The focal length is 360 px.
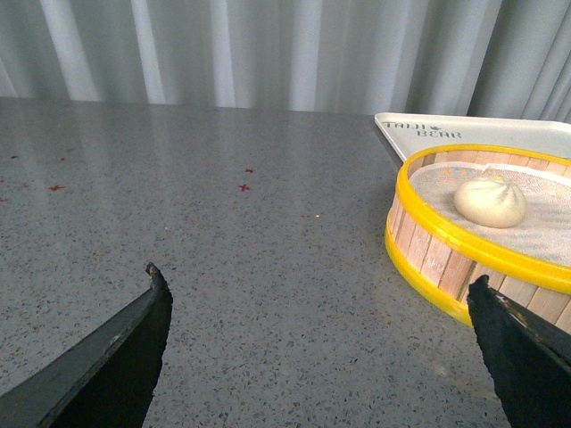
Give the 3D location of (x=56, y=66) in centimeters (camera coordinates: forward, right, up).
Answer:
(67.3, -43.5, 29.2)

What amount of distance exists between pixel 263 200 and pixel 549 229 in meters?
0.270

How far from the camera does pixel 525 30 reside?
613 millimetres

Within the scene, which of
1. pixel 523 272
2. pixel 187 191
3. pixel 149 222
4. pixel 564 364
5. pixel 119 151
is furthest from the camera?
pixel 119 151

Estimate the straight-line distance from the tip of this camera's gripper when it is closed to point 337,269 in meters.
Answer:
0.195

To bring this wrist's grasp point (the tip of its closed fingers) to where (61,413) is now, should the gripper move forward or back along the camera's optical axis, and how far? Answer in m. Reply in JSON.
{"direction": "back", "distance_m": 0.044}

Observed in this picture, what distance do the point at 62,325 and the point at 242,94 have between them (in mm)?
551

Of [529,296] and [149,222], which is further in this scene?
[149,222]

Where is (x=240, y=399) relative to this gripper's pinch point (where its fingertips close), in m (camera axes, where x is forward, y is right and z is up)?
(0.093, -0.033, -0.078)

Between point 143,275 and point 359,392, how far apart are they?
0.586 ft

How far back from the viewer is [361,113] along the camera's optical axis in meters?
0.714

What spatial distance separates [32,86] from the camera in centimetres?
69.8

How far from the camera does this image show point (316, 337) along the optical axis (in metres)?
0.233

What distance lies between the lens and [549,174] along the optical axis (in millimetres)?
366

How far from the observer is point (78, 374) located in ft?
0.211

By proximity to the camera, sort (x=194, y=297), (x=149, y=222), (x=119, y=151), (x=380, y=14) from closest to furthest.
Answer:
(x=194, y=297) < (x=149, y=222) < (x=119, y=151) < (x=380, y=14)

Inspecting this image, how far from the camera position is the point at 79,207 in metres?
0.359

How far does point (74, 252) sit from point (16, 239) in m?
0.061

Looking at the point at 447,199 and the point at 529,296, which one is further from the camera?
the point at 447,199

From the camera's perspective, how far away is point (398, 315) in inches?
9.94

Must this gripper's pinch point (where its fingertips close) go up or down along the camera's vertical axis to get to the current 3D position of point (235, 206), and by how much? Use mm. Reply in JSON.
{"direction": "up", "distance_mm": 35}

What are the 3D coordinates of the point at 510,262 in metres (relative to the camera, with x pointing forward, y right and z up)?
(0.212, 0.136, -0.026)

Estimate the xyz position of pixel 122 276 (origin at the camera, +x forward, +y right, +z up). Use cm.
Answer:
(27.3, -12.5, -4.4)

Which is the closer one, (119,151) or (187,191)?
(187,191)

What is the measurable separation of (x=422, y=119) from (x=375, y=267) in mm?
475

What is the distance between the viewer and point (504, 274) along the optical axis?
216mm

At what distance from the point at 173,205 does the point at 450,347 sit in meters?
0.281
